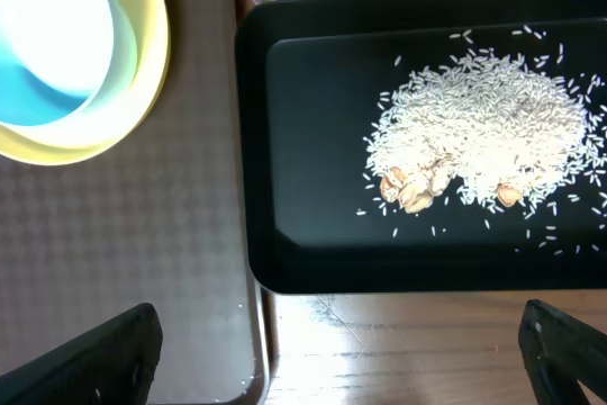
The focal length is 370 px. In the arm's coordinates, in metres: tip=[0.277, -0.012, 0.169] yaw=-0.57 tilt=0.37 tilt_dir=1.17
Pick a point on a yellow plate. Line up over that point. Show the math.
Yellow plate: at (0, 138)
Where the gripper would land: (349, 233)
Offset right in the picture ≈ -0.261 m
Offset up in the picture ≈ 0.069 m
Picture right, in the arm's axes = (cos(yaw), sin(yaw)) = (cos(-0.57), sin(-0.57)) = (0.842, -0.540)
Picture up, in the arm's axes = (-sin(yaw), cos(yaw)) = (0.540, 0.842)
Move = offset right × picture right + offset up × picture up = -0.261 × (0.842, -0.540) + 0.069 × (0.540, 0.842) = (-0.183, 0.199) m
Goal = tip + move = (0.277, -0.012) + (-0.183, 0.199) = (0.094, 0.187) m
Distance to move = √((-0.183)² + 0.199²) = 0.270 m
Lined up already (within 0.02 m)? 0.270 ≥ 0.02, so no
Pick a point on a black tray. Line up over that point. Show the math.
Black tray: at (319, 48)
Where the gripper would land: (349, 233)
Offset right in the picture ≈ -0.022 m
Offset up in the picture ≈ 0.133 m
Picture right, in the arm's axes = (cos(yaw), sin(yaw)) = (cos(-0.57), sin(-0.57)) = (0.842, -0.540)
Picture up, in the arm's axes = (-sin(yaw), cos(yaw)) = (0.540, 0.842)
Move = offset right × picture right + offset up × picture up = -0.022 × (0.842, -0.540) + 0.133 × (0.540, 0.842) = (0.053, 0.124) m
Goal = tip + move = (0.277, -0.012) + (0.053, 0.124) = (0.330, 0.112) m
Distance to move = √(0.053² + 0.124²) = 0.135 m
Lined up already (within 0.02 m)? 0.135 ≥ 0.02, so no
